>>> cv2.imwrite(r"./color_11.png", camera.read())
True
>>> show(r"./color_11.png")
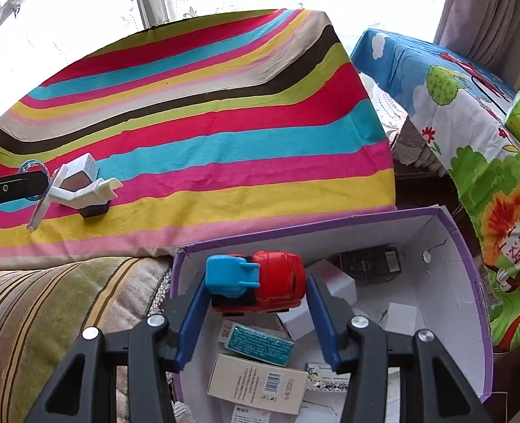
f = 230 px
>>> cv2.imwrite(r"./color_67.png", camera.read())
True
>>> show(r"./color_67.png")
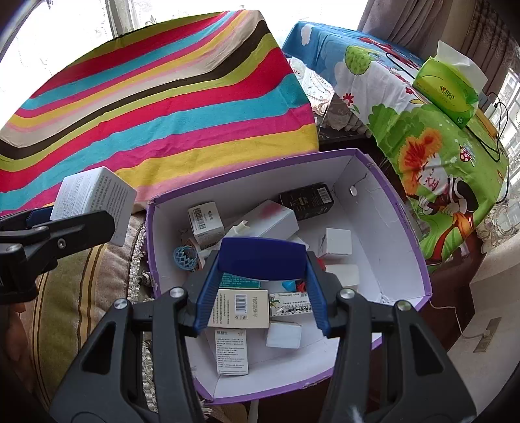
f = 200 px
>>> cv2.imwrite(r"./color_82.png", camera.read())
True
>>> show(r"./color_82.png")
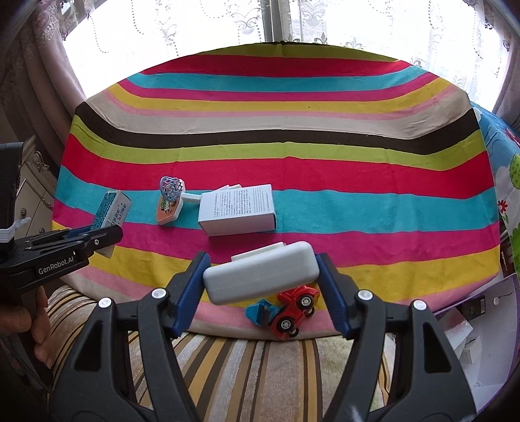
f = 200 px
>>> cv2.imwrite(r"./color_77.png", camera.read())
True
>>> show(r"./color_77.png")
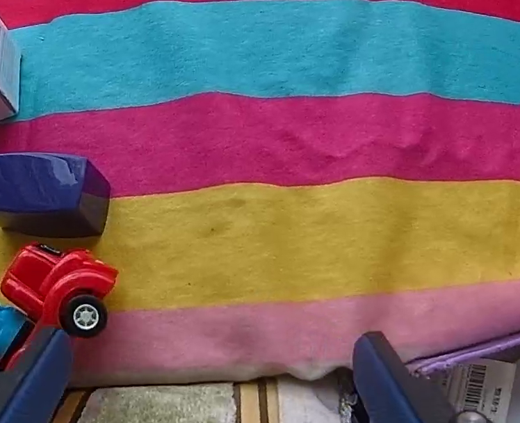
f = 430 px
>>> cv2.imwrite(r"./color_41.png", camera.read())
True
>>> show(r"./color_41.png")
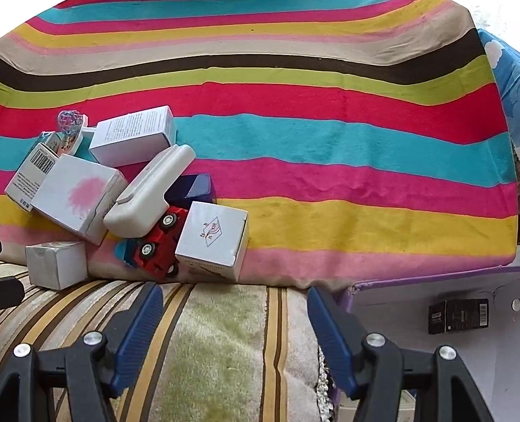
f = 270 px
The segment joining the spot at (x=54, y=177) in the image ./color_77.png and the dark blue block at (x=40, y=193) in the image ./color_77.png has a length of 7 mm.
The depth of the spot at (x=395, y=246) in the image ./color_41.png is 205 mm.
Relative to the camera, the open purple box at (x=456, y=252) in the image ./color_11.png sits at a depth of 195 mm.
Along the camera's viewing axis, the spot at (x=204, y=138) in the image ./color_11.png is 320 mm out.
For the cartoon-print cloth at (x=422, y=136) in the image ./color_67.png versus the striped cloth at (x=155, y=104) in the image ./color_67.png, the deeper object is the striped cloth.
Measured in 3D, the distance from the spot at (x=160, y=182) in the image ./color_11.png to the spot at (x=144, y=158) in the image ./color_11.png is 71 mm.
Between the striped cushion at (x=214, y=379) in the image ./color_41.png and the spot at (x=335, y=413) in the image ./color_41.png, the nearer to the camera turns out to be the striped cushion at (x=214, y=379) in the image ./color_41.png.
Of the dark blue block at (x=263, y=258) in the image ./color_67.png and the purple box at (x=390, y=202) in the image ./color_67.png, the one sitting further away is the purple box.
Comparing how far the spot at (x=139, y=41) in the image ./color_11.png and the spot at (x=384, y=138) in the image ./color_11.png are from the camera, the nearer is the spot at (x=384, y=138) in the image ./color_11.png.
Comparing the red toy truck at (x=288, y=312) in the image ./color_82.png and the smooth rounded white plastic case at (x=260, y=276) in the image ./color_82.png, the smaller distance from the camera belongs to the smooth rounded white plastic case.
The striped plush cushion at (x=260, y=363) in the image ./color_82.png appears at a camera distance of 125 mm.
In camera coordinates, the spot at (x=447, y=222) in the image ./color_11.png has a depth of 208 mm.
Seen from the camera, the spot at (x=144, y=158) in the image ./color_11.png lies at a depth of 308 mm.
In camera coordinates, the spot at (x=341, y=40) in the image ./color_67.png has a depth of 334 mm.
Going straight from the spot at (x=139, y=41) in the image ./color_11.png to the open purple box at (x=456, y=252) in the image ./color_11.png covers 835 mm.
